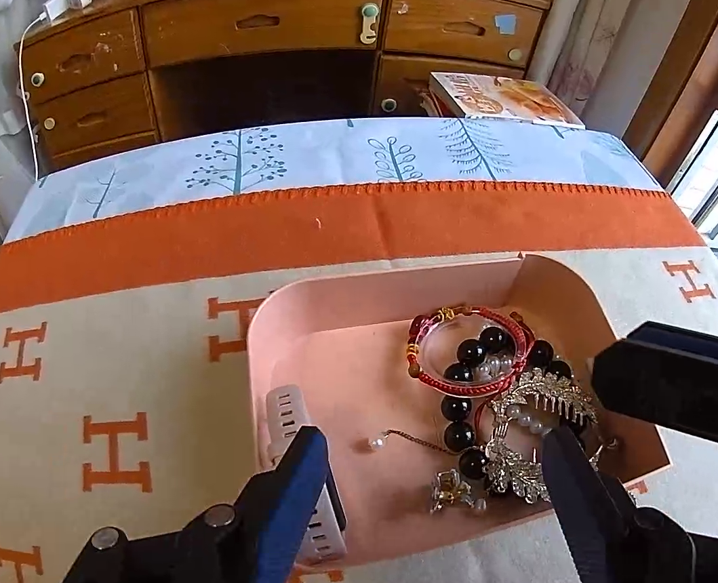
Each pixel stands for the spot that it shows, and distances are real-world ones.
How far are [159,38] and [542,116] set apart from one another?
77.5 cm

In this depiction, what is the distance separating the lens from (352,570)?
0.525ft

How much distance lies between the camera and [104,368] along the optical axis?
21.8cm

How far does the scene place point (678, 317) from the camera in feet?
0.826

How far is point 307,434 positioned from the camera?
0.111 meters

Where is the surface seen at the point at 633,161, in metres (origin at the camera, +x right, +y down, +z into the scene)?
(0.309, -0.161, 0.390)

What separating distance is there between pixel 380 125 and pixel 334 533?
1.146ft

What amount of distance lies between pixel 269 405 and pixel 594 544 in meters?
0.130

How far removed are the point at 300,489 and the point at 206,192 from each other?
0.900ft

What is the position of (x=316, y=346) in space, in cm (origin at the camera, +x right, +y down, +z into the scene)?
(-2.4, 3.0, 22.9)

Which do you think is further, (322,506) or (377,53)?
(377,53)

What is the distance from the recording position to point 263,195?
304mm

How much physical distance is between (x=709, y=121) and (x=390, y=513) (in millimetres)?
887

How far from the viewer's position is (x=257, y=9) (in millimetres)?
675

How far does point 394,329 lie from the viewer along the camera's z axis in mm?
237

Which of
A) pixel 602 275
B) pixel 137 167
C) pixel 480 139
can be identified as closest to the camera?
pixel 602 275

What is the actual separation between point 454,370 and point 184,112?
38.55 inches

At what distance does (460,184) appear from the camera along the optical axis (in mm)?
321

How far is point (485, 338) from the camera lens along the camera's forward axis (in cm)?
21.7

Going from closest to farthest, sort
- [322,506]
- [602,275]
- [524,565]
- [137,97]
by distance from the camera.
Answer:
[322,506] → [524,565] → [602,275] → [137,97]

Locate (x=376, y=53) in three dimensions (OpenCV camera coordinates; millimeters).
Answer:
(18, -506, 783)

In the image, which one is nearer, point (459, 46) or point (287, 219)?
point (287, 219)

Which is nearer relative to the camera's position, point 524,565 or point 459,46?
point 524,565
